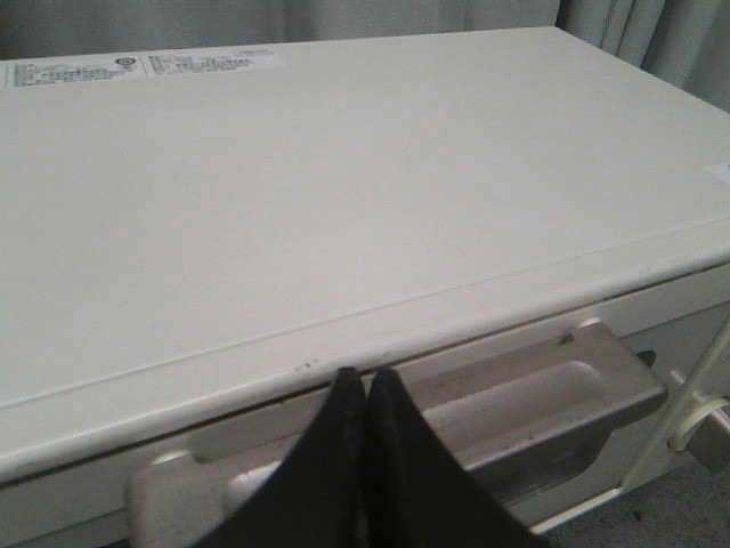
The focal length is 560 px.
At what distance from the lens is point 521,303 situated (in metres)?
0.147

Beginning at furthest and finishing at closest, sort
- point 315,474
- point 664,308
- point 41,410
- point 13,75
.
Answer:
1. point 13,75
2. point 664,308
3. point 41,410
4. point 315,474

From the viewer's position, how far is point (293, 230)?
0.548 ft

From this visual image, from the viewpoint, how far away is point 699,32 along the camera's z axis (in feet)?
1.660

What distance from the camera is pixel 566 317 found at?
6.20 inches

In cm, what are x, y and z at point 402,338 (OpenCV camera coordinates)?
(0.9, 2.1, 13.3)

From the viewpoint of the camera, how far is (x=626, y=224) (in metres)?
0.179

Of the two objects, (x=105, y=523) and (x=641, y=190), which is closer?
(x=105, y=523)

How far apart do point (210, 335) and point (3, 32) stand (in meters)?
0.318

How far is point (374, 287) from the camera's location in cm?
14.6

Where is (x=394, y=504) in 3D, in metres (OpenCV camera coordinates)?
(0.003, 0.030, 0.068)

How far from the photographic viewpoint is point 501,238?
0.556 feet

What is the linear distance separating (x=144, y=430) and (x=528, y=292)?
0.098 metres

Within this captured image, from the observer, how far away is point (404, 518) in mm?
65

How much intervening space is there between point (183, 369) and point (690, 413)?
0.240 m

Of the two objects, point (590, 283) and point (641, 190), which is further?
point (641, 190)

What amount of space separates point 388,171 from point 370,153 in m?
0.014

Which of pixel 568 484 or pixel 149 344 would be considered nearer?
pixel 149 344

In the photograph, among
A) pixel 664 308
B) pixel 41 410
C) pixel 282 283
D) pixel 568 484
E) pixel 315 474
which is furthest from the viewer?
pixel 568 484

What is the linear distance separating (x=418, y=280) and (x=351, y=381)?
5.1 cm

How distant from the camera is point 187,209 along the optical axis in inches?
6.87

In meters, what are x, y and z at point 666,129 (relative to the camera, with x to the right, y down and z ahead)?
(0.128, -0.052, 0.241)
